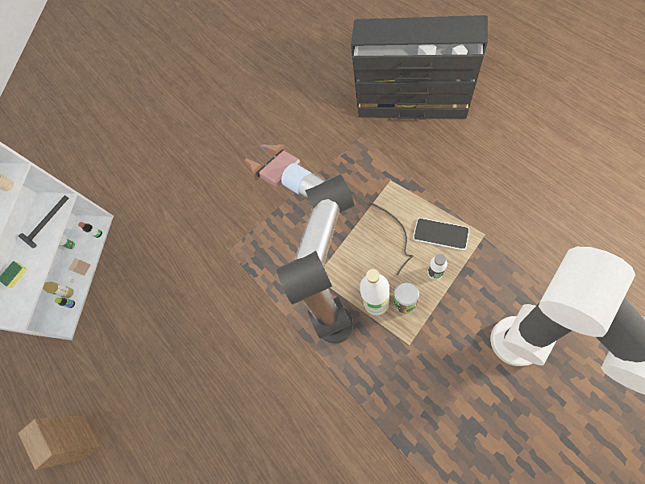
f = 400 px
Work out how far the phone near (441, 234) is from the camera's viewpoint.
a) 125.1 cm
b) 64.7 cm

a

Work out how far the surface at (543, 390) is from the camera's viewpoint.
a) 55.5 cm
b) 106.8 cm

b

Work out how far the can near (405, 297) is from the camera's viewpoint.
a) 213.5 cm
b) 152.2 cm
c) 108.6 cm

c

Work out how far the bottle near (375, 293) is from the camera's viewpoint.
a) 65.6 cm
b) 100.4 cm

b

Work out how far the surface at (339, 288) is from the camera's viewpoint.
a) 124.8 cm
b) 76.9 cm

a

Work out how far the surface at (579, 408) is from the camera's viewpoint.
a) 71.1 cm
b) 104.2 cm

b

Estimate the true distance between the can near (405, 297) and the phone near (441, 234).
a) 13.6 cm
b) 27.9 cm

b

